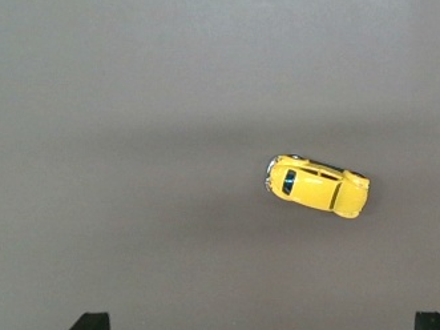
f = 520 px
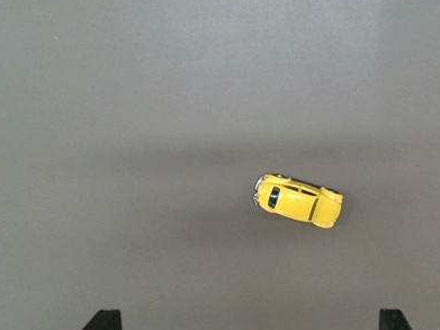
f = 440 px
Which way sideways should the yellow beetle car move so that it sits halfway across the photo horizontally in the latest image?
left

